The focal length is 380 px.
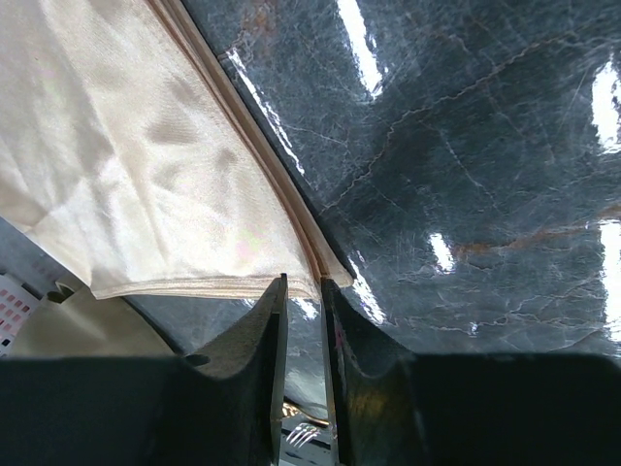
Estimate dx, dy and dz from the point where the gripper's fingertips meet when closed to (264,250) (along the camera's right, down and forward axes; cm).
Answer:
(-1.9, -1.3, 2.8)

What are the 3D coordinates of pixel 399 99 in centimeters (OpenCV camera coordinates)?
(2.5, -3.7, 10.4)

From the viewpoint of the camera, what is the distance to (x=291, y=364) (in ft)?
0.907

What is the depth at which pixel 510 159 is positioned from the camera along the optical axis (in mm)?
102

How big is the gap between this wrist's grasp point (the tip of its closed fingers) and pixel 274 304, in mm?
33

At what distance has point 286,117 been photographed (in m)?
0.124

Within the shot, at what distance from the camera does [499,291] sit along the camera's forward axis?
13.8cm

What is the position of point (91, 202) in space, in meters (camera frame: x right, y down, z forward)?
(-0.127, -0.018, 0.220)

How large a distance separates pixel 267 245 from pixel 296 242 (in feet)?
0.061

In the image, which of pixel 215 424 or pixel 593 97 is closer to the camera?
pixel 215 424

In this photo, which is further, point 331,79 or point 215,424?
point 331,79

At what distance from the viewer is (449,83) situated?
95 millimetres

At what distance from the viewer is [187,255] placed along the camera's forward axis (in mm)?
216

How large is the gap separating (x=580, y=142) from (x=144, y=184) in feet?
0.566

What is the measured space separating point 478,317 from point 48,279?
43.3 centimetres

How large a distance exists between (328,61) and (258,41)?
0.022m

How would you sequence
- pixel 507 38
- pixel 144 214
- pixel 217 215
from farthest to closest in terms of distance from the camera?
pixel 144 214, pixel 217 215, pixel 507 38

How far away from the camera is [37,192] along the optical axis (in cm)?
24.3

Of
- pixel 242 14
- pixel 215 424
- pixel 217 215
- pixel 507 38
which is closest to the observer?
pixel 215 424

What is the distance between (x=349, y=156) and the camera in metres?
0.124

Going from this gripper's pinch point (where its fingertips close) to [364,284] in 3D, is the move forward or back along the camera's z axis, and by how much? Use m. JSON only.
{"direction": "forward", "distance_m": 0.022}

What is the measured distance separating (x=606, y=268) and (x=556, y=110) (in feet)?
0.182

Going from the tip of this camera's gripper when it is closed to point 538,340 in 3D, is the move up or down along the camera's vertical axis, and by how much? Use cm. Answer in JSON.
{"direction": "down", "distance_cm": 2.1}

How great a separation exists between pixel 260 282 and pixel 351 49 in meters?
0.129

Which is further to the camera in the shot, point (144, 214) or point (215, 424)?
point (144, 214)

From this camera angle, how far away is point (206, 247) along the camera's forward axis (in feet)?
0.655

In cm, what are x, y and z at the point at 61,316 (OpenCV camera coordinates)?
(-21.0, 7.1, 32.0)
